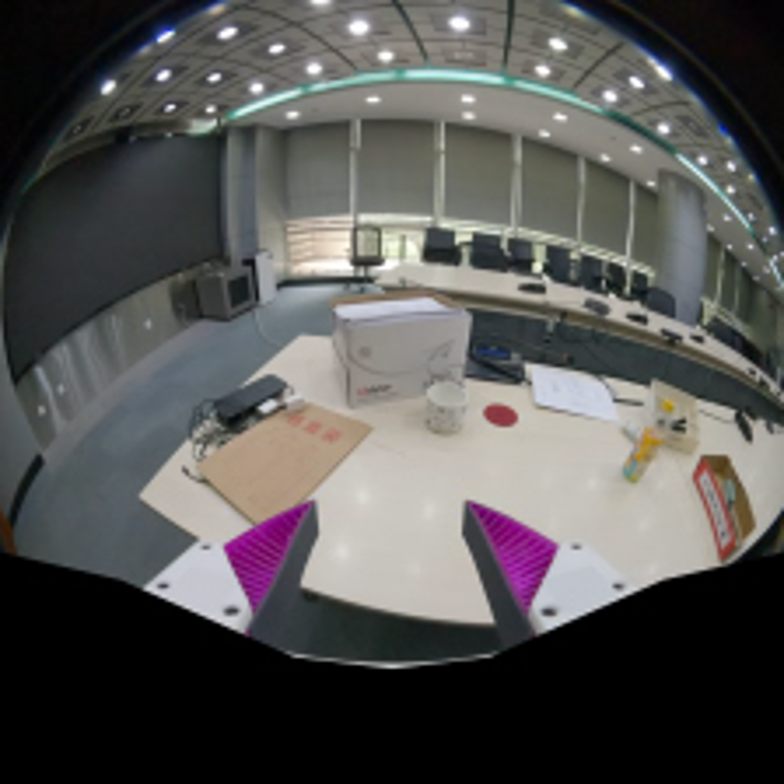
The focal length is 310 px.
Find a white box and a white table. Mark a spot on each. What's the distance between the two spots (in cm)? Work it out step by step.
White box: pixel (400, 344), depth ~ 69.2 cm
White table: pixel (404, 502), depth ~ 51.9 cm
Gap across the image ~ 30.3 cm
Depth gap = 69.2 - 51.9 = 17.3 cm
Distance = sqrt(gap across the image**2 + depth gap**2) = sqrt(30.3**2 + 17.3**2) = 34.9 cm
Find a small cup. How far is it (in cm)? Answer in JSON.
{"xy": [446, 407], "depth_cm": 63.4}
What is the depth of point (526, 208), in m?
4.330
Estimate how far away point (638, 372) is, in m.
1.873
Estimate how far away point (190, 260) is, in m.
3.000
